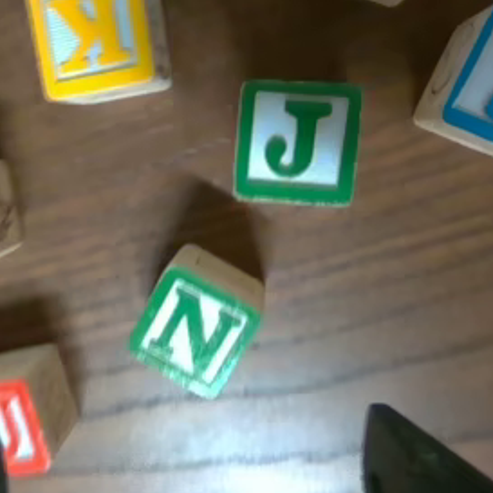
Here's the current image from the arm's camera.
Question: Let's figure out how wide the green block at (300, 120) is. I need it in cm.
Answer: Approximately 3.0 centimetres.

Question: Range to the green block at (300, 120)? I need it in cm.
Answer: Approximately 14.6 centimetres.

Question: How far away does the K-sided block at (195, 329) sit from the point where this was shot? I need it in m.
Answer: Approximately 0.162 metres.

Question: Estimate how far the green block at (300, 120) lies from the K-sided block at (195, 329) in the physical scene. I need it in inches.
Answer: Approximately 2.4 inches.

